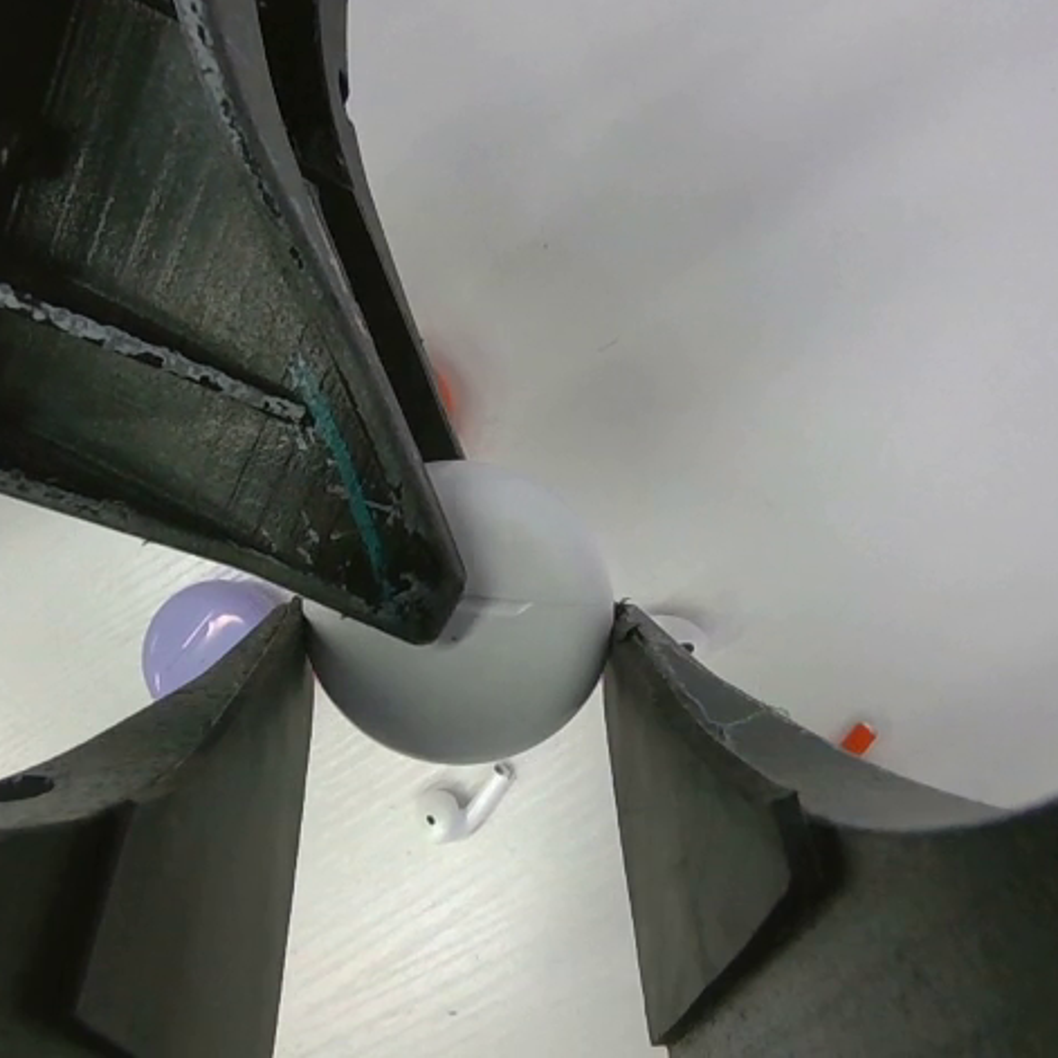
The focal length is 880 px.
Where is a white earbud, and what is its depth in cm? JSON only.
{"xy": [445, 821], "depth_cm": 26.9}
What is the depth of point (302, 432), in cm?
11.2
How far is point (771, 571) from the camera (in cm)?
26.1
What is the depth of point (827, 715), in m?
0.26
